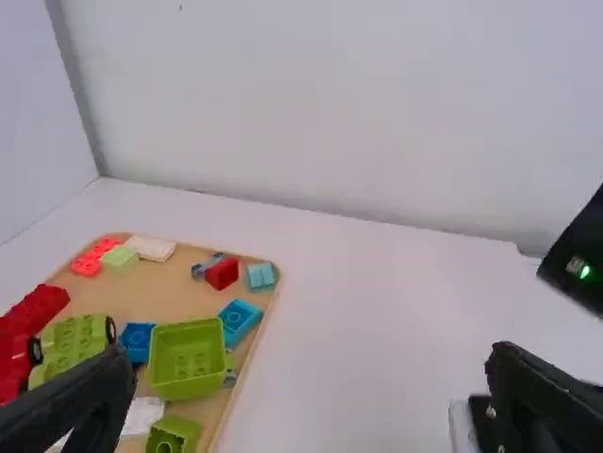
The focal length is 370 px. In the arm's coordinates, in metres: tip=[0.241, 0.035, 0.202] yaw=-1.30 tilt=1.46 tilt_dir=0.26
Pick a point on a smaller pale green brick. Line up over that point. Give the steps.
Smaller pale green brick: at (120, 259)
Where the gripper would land: below the image
Gap right in the image ≈ -0.224 m
Gap up in the image ≈ 0.303 m
Image right, in the arm's axes = (cos(yaw), sin(yaw)) = (cos(-1.30), sin(-1.30)) = (0.267, -0.964)
Image up, in the arm's axes = (-sin(yaw), cos(yaw)) = (0.964, 0.267)
Move = gap right · image right + gap up · image up = -0.224 · (0.267, -0.964) + 0.303 · (0.964, 0.267) = (0.232, 0.297) m
Goal = tip + move = (0.241, 0.035) + (0.232, 0.297) = (0.473, 0.332) m
Length of the move = √(0.232² + 0.297²) = 0.377 m
Lined up to begin with (within 0.02 m)? 0.377 ≥ 0.02, so no
